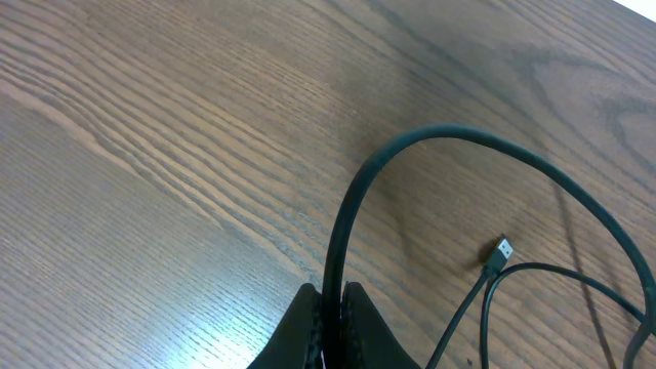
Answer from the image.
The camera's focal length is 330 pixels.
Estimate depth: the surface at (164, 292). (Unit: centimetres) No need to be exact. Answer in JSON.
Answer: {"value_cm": 25}
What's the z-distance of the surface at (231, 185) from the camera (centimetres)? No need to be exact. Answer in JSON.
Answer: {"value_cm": 26}
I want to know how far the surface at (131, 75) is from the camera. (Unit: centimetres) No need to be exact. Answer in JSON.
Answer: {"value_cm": 27}
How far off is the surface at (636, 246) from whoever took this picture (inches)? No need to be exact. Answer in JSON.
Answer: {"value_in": 10}
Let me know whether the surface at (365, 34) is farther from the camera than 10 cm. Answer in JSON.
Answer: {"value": true}
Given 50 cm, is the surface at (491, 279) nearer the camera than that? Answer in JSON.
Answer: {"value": true}
